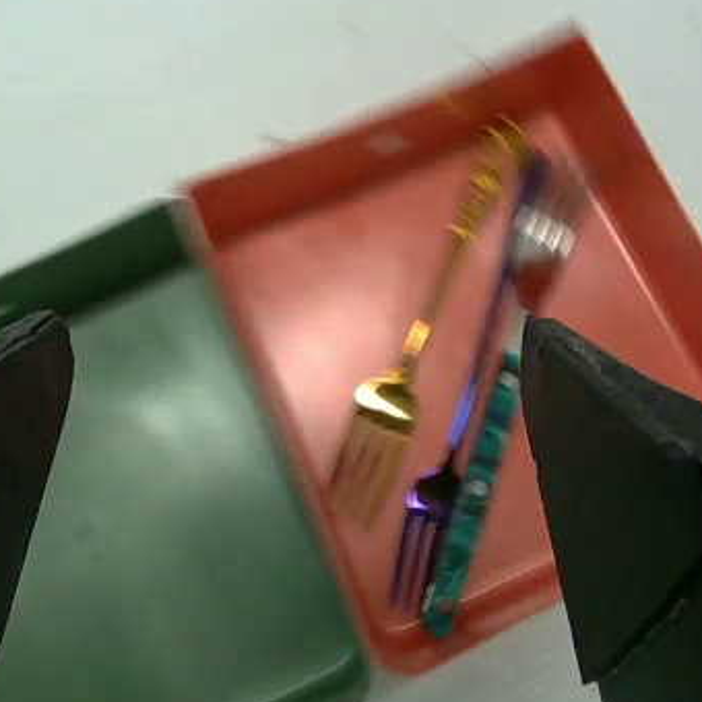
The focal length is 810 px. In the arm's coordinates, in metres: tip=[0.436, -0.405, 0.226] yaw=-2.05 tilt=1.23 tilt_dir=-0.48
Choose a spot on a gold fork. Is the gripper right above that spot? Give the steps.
Gold fork: pixel (387, 397)
Where the gripper would land: (306, 447)
Offset right in the picture ≈ 0.034 m
Offset up in the picture ≈ 0.021 m
Picture right, in the arm's axes = (cos(yaw), sin(yaw)) = (cos(-2.05), sin(-2.05)) = (-0.461, -0.887)
Picture up, in the arm's axes = (-sin(yaw), cos(yaw)) = (0.887, -0.461)
Move = offset right · picture right + offset up · picture up = 0.034 · (-0.461, -0.887) + 0.021 · (0.887, -0.461) = (0.003, -0.040) m
New position = tip + move = (0.436, -0.405) + (0.003, -0.040) = (0.439, -0.445) m
Length of the move = √(0.003² + (-0.040)²) = 0.040 m
Lined up (within 0.02 m)? 0.040 ≥ 0.02, so no
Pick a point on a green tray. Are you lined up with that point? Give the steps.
Green tray: pixel (170, 486)
Where the gripper would land: (306, 447)
Offset right in the picture ≈ -0.058 m
Offset up in the picture ≈ -0.017 m
Picture right, in the arm's axes = (cos(yaw), sin(yaw)) = (cos(-2.05), sin(-2.05)) = (-0.461, -0.887)
Picture up, in the arm's axes = (-sin(yaw), cos(yaw)) = (0.887, -0.461)
Move = offset right · picture right + offset up · picture up = -0.058 · (-0.461, -0.887) + (-0.017) · (0.887, -0.461) = (0.012, 0.059) m
New position = tip + move = (0.436, -0.405) + (0.012, 0.059) = (0.448, -0.346) m
Length of the move = √(0.012² + 0.059²) = 0.060 m
Lined up (within 0.02 m)? 0.060 ≥ 0.02, so no
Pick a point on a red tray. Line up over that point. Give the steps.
Red tray: pixel (318, 269)
Where the gripper would land: (306, 447)
Offset right in the picture ≈ 0.004 m
Offset up in the picture ≈ 0.079 m
Picture right, in the arm's axes = (cos(yaw), sin(yaw)) = (cos(-2.05), sin(-2.05)) = (-0.461, -0.887)
Picture up, in the arm's axes = (-sin(yaw), cos(yaw)) = (0.887, -0.461)
Move = offset right · picture right + offset up · picture up = 0.004 · (-0.461, -0.887) + 0.079 · (0.887, -0.461) = (0.068, -0.040) m
New position = tip + move = (0.436, -0.405) + (0.068, -0.040) = (0.504, -0.445) m
Length of the move = √(0.068² + (-0.040)²) = 0.079 m
Lined up to begin with (within 0.02 m)? 0.079 ≥ 0.02, so no
